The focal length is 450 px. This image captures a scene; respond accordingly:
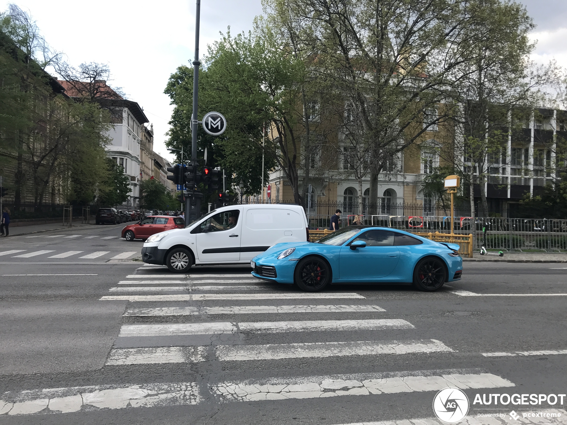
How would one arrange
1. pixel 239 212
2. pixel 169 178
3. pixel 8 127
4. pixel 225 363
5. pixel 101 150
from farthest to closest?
1. pixel 101 150
2. pixel 8 127
3. pixel 169 178
4. pixel 239 212
5. pixel 225 363

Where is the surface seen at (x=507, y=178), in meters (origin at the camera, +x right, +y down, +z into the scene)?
(25.53, -3.86, 51.56)

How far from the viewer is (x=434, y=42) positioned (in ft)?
81.6

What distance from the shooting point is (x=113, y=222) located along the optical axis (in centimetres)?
4978

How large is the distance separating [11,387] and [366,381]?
126 inches

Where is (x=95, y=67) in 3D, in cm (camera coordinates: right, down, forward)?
(-1973, -1524, 4756)

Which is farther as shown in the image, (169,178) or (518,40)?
(518,40)

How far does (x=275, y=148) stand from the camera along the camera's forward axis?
113ft

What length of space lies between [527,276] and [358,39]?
17942 millimetres

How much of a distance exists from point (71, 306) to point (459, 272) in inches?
301

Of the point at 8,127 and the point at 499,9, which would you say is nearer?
the point at 499,9

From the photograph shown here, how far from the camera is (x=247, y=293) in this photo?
28.8ft

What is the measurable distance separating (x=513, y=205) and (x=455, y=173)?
72.7 ft

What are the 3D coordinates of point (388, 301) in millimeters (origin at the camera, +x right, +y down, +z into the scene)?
(1908, 1619, 8211)

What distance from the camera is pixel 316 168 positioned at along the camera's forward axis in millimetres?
38969

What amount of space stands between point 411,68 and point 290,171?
13.2m

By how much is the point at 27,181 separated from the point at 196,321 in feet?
140

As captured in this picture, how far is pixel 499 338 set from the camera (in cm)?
593

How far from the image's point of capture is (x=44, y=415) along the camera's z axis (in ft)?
11.4

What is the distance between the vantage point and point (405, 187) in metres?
49.0

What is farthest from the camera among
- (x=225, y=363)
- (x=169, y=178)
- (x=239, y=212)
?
(x=169, y=178)

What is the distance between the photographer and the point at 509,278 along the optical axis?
12.2 meters

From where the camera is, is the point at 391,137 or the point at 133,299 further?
the point at 391,137
